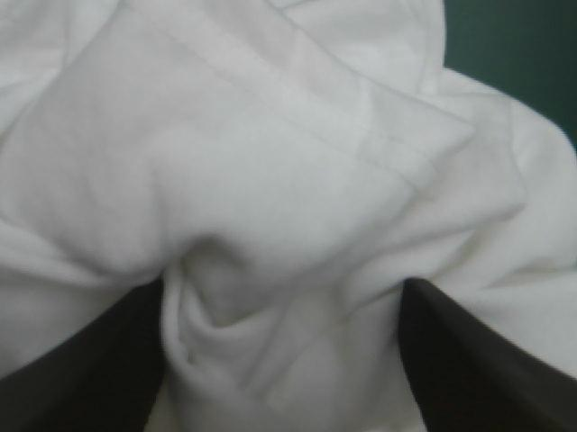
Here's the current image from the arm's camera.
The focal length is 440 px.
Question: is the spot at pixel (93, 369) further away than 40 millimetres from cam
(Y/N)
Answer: Y

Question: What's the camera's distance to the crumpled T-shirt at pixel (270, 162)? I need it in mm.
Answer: ~101 millimetres

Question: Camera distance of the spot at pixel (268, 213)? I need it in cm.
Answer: ~9.8 centimetres

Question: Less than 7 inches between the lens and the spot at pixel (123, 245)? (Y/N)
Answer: Y

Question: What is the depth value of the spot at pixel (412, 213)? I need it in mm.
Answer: ~116 millimetres

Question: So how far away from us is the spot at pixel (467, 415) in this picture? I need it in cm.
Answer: ~8.2 centimetres

